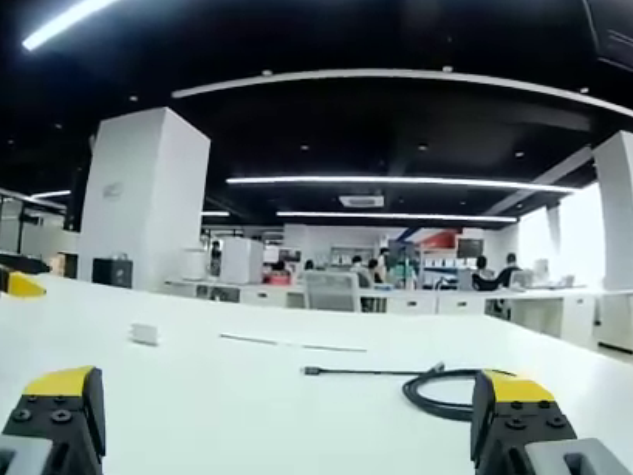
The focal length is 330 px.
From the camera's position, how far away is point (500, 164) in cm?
442.8

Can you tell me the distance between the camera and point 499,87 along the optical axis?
2763 millimetres

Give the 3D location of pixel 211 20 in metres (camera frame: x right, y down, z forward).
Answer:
(-0.819, -1.778, 2.142)

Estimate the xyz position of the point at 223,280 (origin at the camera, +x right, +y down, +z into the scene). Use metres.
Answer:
(-0.827, 0.391, 2.833)

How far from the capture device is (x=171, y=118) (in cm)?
319.4

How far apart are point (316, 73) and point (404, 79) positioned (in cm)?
88.5

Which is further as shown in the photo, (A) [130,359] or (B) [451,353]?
(B) [451,353]

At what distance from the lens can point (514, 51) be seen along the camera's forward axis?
2217 mm

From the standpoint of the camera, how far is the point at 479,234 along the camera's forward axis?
19.034 feet

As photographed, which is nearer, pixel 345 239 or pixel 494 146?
pixel 494 146

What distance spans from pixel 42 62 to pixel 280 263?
4.55 m

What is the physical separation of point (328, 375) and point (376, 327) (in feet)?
1.52

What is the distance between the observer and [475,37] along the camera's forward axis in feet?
7.17

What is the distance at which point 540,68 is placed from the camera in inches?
91.22

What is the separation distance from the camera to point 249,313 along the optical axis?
104.3 centimetres

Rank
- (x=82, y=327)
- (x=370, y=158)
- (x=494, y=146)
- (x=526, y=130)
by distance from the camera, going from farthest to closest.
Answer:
1. (x=370, y=158)
2. (x=494, y=146)
3. (x=526, y=130)
4. (x=82, y=327)

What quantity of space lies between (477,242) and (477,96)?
291.1cm

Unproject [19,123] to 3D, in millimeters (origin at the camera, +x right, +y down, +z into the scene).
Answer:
(-4060, -1606, 2893)

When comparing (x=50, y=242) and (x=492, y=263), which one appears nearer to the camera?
(x=50, y=242)

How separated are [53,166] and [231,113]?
3.50 meters

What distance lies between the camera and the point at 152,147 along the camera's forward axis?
304.1cm

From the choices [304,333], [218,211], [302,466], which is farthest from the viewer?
[218,211]

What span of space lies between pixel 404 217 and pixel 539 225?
2847mm
